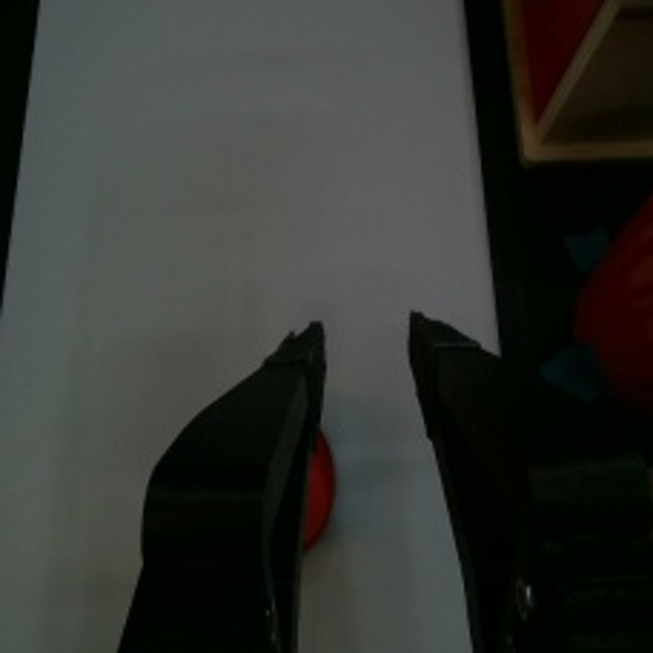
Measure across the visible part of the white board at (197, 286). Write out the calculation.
Actual span ≈ 24.7 cm
Edges: (7, 286), (491, 286)
Apparent span = 491 − 7 = 484 px
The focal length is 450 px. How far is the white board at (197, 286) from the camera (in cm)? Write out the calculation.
Depth = focal length × actual span ÷ apparent span = 450 × 24.7 ÷ 484 = 23.0 cm
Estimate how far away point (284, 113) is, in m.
0.244
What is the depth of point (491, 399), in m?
0.090
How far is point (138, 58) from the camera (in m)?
0.250
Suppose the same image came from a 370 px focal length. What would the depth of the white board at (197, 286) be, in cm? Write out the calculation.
Depth = focal length × actual span ÷ apparent span = 370 × 24.7 ÷ 484 = 18.9 cm
